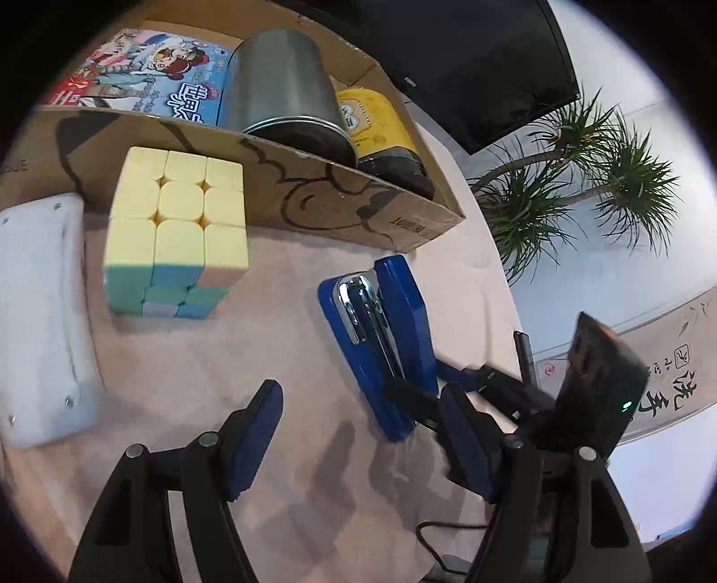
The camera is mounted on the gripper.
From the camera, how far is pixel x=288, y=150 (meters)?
0.123

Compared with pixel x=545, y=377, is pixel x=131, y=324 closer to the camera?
yes

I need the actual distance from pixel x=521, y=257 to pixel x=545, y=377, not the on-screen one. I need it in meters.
0.796

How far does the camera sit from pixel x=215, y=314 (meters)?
0.150

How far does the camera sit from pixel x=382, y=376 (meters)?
0.204

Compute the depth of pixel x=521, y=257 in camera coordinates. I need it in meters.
1.194

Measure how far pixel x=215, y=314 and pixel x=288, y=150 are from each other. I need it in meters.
0.102

